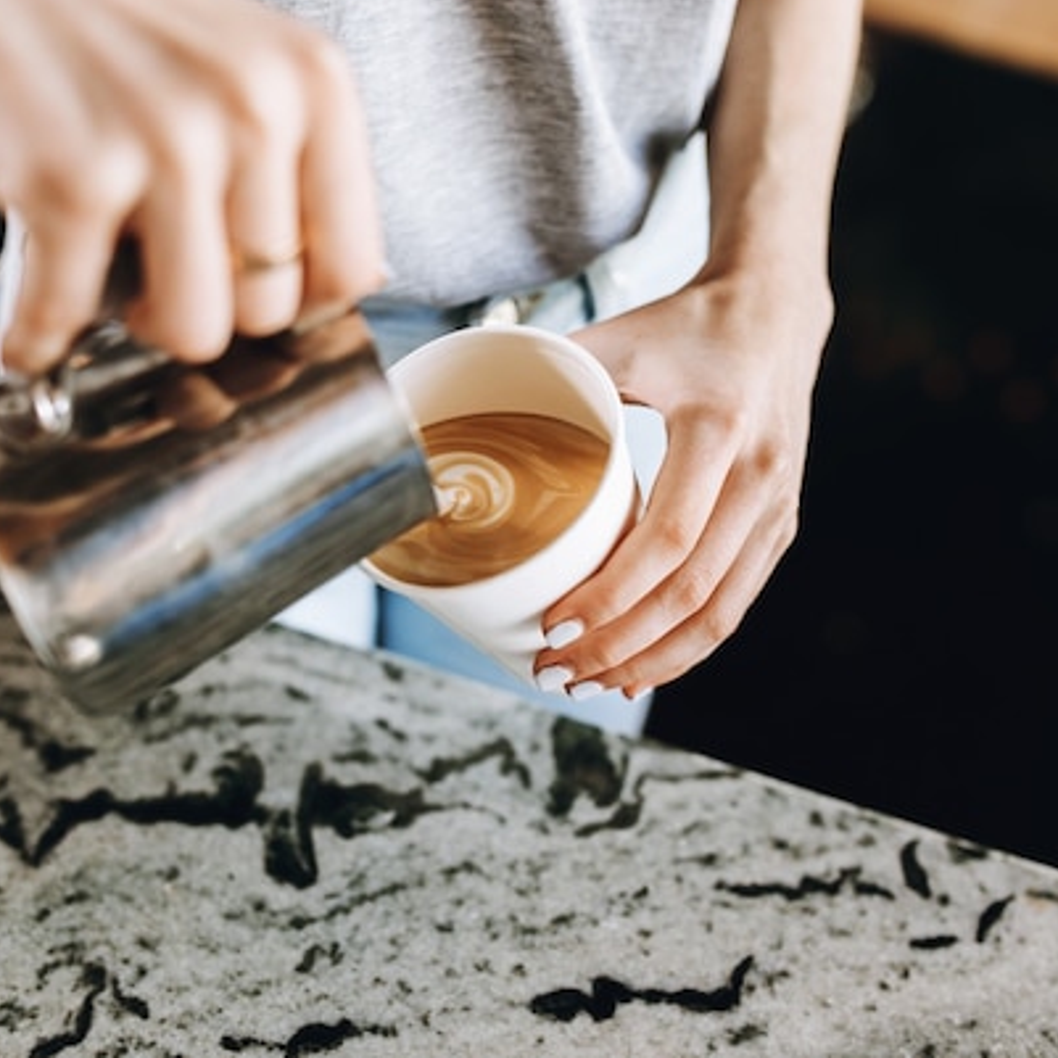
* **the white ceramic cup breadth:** 9.3 cm
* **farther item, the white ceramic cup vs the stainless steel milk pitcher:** The white ceramic cup
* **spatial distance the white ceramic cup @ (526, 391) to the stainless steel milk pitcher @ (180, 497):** 13.9 cm
